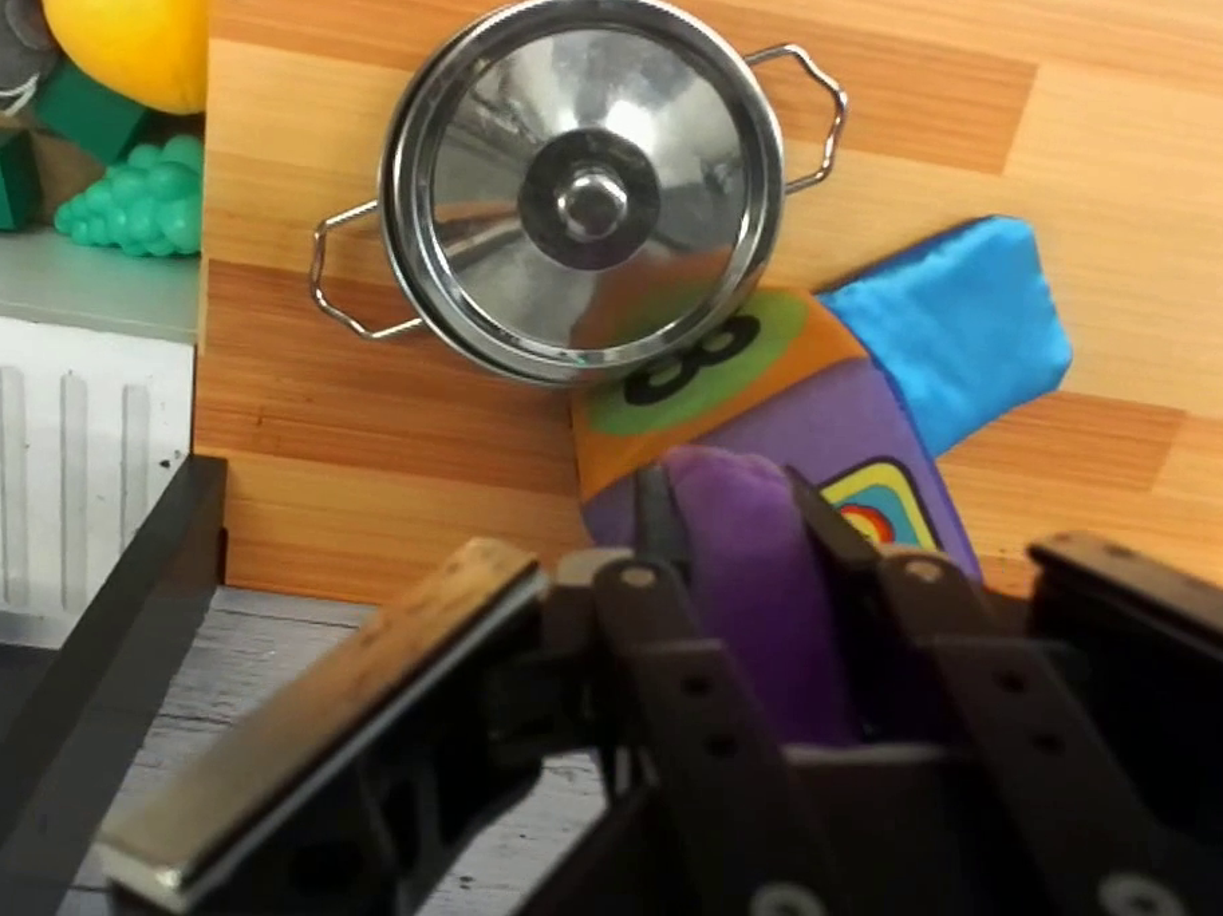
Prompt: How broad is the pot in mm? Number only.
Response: 104

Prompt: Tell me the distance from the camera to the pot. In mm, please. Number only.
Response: 251

